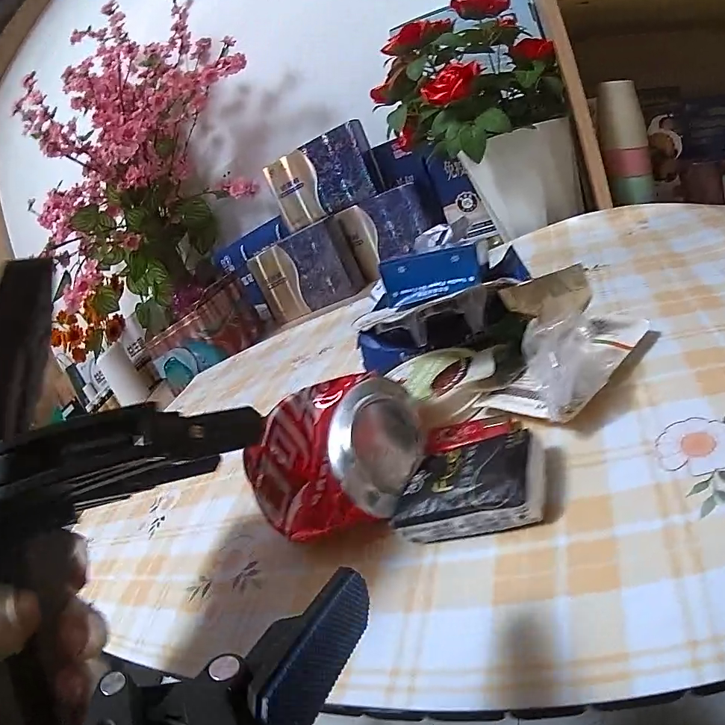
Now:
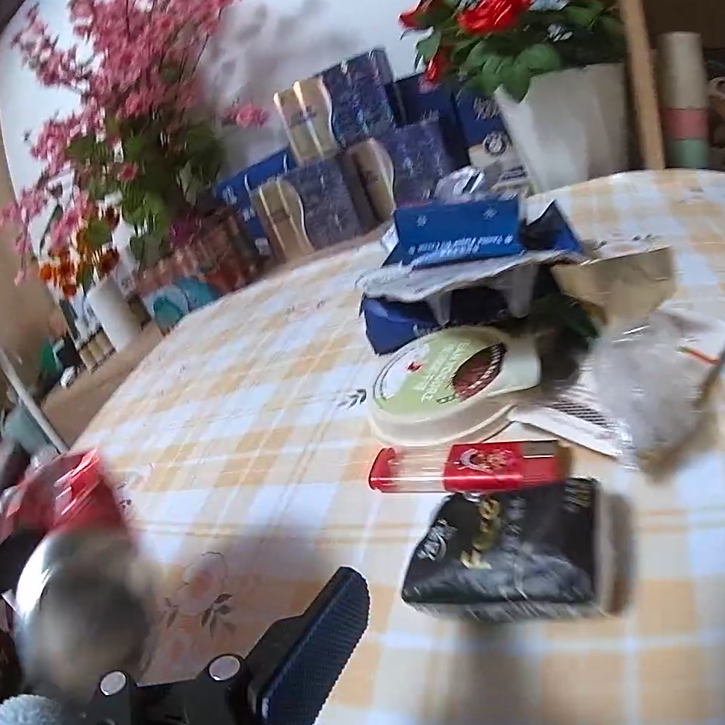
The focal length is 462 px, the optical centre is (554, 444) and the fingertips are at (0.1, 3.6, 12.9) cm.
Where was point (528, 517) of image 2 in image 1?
[479, 453]
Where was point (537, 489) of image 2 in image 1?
[487, 438]
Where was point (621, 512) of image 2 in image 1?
[555, 457]
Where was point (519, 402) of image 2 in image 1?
[481, 395]
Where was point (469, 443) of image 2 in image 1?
[444, 426]
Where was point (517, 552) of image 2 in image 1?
[471, 475]
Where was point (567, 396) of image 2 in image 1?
[516, 385]
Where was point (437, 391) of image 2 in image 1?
[419, 394]
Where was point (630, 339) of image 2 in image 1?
[549, 329]
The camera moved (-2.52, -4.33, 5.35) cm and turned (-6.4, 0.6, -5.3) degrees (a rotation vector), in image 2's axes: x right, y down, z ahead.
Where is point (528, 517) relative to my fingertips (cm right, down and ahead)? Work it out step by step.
Match in image 1: (479, 453)
Lens distortion: small
With the camera's turn undone = (479, 453) rotated by (6.4, -0.6, 5.3) degrees = (476, 394)
Disparity in y = 394 - 517 = -123 px
Pixels from centre = 394 - 444 = -50 px
Depth = (focal length * move down - pixels from centre * move ahead) / disparity = (462 * (-4.33) - (-50) * 5.35) / (-123) = (-2000.46 - (-267.5)) / (-123) = -1732.96 / (-123) = 14.1 cm
Right of the camera = (x - centre x) * depth / focal length = (528 - 554) * 14.1 / 462 = -0.8 cm
Down from the camera = (y - centre y) * depth / focal length = (517 - 444) * 14.1 / 462 = 2.2 cm
From the fingertips = (right, down, depth) - fingertips = (-0.8, 2.2, 14.1) - (0.1, 3.6, 12.9) = (-0.9, -1.4, 1.2) cm
Between the fingers? maybe
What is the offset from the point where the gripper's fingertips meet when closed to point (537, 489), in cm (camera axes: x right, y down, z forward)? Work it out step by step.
Match in image 1: (487, 438)
Lens distortion: small
With the camera's turn undone = (487, 438) rotated by (6.4, -0.6, 5.3) degrees = (485, 380)
Disparity in y = 380 - 489 = -109 px
Pixels from centre = 380 - 444 = -64 px
Depth = (focal length * move down - pixels from centre * move ahead) / disparity = (462 * (-4.33) - (-64) * 5.35) / (-109) = (-2000.46 - (-342.4)) / (-109) = -1658.06 / (-109) = 15.2 cm
Right of the camera = (x - centre x) * depth / focal length = (537 - 554) * 15.2 / 462 = -0.6 cm
Down from the camera = (y - centre y) * depth / focal length = (489 - 444) * 15.2 / 462 = 1.5 cm
From the fingertips = (right, down, depth) - fingertips = (-0.6, 1.5, 15.2) - (0.1, 3.6, 12.9) = (-0.7, -2.1, 2.3) cm
Between the fingers? no
